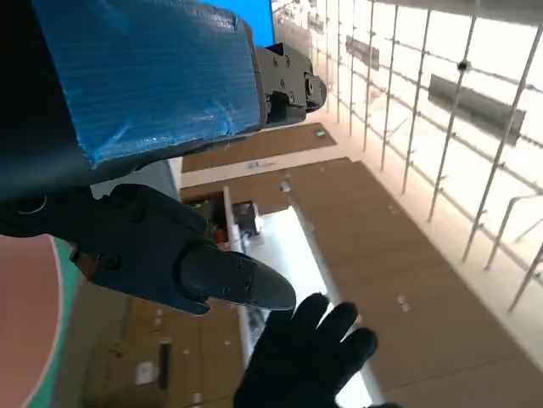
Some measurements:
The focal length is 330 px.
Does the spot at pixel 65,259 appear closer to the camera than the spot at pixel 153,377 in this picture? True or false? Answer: True.
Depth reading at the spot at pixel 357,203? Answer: Roughly 3.05 meters from the viewpoint.
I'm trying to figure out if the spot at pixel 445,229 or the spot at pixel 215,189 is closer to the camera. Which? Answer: That would be the spot at pixel 445,229.
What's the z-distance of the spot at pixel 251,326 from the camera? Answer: I'd estimate 2.21 meters.
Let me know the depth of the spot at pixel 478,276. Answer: It's 2.42 meters away.
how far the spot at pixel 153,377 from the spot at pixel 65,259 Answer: Around 1.44 meters.
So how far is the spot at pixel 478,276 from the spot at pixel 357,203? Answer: Close to 1.10 meters.
